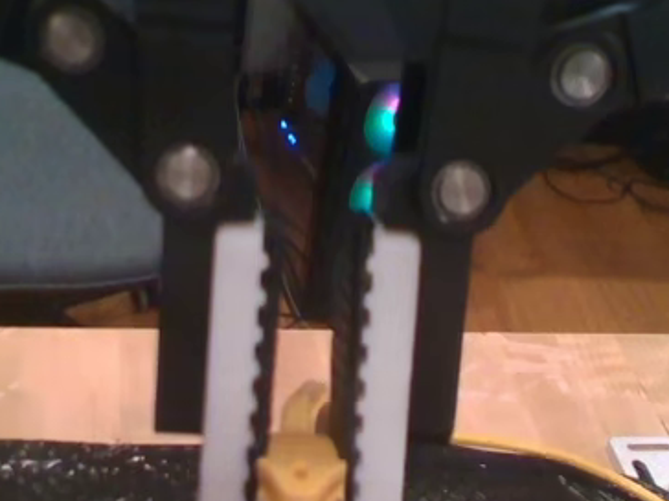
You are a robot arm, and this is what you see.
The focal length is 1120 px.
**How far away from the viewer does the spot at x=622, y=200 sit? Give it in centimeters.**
approx. 256.9 cm

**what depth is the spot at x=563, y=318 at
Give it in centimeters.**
approx. 217.4 cm

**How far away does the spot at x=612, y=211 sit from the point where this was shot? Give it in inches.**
approx. 99.2 in

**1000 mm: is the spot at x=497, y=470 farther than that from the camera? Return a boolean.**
false

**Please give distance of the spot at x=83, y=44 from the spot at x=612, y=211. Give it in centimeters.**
approx. 247.7 cm

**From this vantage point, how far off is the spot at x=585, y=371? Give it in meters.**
approx. 0.796 m

